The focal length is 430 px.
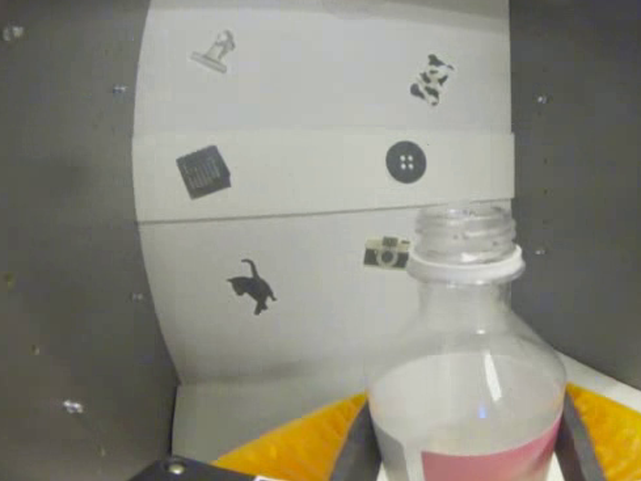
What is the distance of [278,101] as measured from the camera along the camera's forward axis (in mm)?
353

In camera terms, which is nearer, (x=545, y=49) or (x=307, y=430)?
(x=307, y=430)

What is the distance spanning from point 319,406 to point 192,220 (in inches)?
8.18

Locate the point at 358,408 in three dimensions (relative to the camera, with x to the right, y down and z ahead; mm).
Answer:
(9, 67, 137)

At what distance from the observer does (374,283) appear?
15.74 inches

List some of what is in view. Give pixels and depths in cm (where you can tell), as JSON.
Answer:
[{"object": "grey cabinet", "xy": [640, 151], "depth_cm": 23.8}, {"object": "clear plastic bottle", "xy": [469, 387]}]

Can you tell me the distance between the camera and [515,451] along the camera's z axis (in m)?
0.096

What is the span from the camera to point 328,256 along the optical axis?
386 millimetres

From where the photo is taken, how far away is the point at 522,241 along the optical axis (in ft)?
1.340

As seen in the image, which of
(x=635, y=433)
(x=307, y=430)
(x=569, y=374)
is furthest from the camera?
(x=569, y=374)

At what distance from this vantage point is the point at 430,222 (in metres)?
0.107

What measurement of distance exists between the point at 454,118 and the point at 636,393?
1.143 feet

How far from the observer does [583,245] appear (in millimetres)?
316

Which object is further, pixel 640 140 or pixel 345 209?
pixel 345 209

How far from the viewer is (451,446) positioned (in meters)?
0.099

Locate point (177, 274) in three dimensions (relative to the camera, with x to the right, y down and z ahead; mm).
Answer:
(-130, 37, 361)

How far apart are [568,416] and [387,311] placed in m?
0.304

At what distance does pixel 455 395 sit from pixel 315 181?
0.293 m
